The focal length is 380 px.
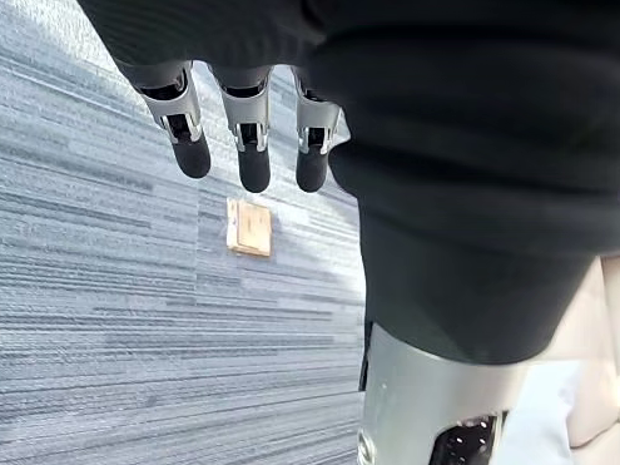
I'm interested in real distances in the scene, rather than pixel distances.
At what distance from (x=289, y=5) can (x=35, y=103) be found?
1.931 ft

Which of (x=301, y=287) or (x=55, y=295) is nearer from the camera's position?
(x=55, y=295)

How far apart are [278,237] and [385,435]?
710 millimetres

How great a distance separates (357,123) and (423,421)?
5.2cm

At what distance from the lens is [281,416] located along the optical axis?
28.01 inches

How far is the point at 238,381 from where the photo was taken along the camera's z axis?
66.2cm

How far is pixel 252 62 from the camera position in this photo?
81 millimetres

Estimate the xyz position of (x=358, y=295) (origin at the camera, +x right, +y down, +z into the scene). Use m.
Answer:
(0.119, 0.153, 0.913)

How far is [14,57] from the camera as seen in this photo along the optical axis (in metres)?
0.505

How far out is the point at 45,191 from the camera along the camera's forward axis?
50.6 centimetres

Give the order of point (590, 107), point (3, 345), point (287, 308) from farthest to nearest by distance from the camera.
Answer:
point (287, 308)
point (3, 345)
point (590, 107)

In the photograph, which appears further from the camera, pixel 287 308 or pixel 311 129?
pixel 287 308

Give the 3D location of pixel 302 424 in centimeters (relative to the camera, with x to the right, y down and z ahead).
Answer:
(-1.4, 37.9, 74.4)

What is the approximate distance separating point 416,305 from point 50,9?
0.688m

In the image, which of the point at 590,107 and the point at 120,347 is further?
the point at 120,347

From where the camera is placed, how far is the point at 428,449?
6.4 centimetres

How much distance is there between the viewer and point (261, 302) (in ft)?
2.359

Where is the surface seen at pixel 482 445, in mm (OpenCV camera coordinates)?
(30, 37, 64)

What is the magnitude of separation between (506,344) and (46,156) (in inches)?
23.68

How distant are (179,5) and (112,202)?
1.823 feet

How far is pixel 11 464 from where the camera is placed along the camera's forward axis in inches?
17.14

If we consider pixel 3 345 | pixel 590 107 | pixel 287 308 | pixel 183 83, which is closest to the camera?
pixel 590 107

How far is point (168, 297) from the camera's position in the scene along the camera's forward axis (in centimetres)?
59.5
